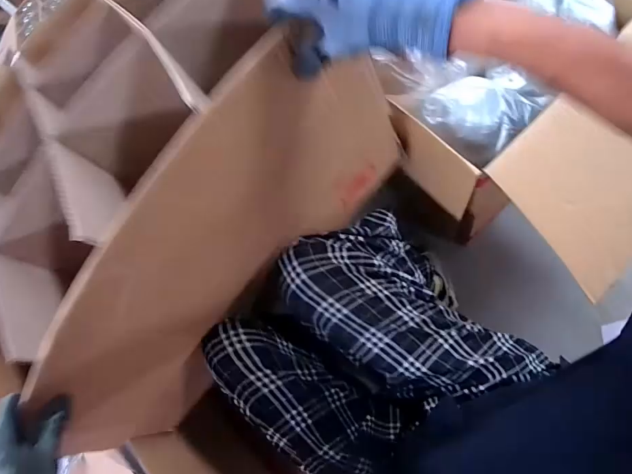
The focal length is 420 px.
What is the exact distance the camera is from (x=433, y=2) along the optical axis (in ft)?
0.713

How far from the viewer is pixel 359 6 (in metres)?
0.234

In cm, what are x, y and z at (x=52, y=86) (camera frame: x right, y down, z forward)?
(-33.3, -17.8, 41.6)

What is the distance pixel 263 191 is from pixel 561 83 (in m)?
0.274

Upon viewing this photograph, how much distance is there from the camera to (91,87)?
1.247ft

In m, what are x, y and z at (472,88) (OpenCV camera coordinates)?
(0.221, -0.216, 0.545)

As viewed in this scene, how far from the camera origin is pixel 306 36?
11.06 inches

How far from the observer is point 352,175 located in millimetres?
536

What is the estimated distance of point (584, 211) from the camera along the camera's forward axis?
53.8cm

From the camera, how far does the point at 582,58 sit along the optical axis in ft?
0.650

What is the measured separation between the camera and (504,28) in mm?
212

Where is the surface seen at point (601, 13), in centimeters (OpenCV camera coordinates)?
(48.9, -40.0, 52.9)

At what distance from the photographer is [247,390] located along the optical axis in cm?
44.9
